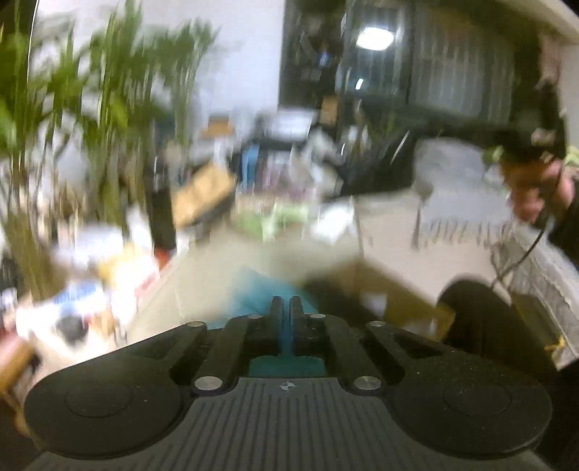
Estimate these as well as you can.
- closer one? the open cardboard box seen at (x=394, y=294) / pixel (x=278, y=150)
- the open cardboard box seen at (x=394, y=294)
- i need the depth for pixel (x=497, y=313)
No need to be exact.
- 30 centimeters
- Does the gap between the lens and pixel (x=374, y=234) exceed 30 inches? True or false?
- true
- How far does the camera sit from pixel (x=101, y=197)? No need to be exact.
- 52 centimeters
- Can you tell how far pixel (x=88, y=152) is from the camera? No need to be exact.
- 45 centimeters
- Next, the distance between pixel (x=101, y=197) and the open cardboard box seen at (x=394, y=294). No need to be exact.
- 64 centimeters
